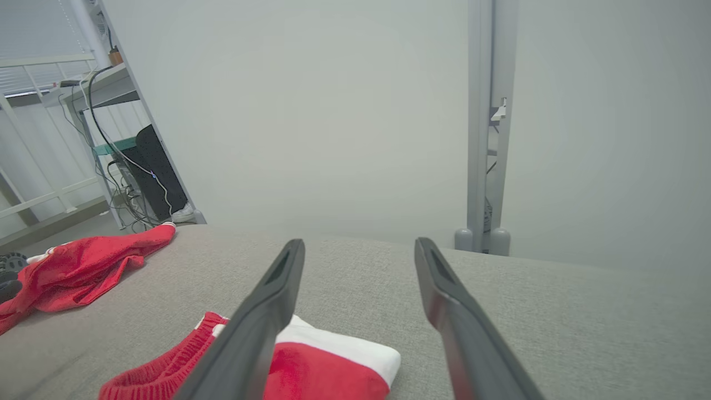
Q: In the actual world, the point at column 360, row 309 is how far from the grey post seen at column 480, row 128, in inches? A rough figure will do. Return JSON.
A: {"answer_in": 17}
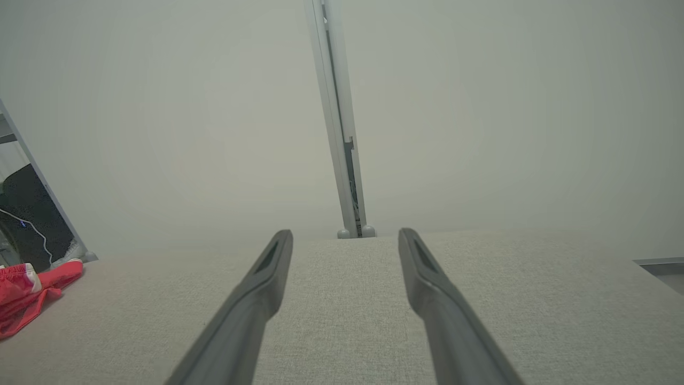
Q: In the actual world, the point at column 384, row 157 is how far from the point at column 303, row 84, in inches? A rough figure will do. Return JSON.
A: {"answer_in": 11}
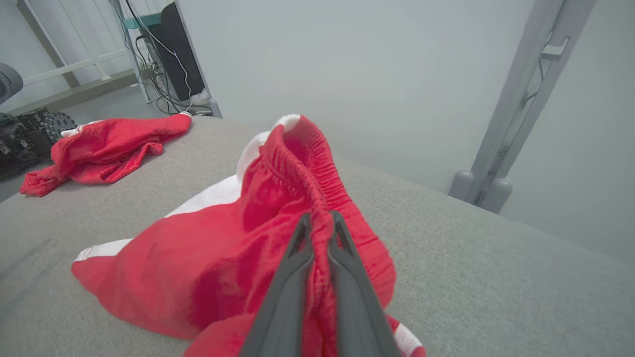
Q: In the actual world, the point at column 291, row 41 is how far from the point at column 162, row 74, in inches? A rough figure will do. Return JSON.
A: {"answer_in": 47}
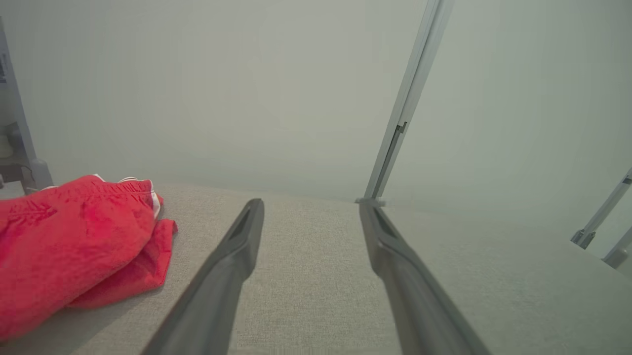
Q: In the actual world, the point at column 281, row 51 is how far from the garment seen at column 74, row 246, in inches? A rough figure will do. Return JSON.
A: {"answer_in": 23}
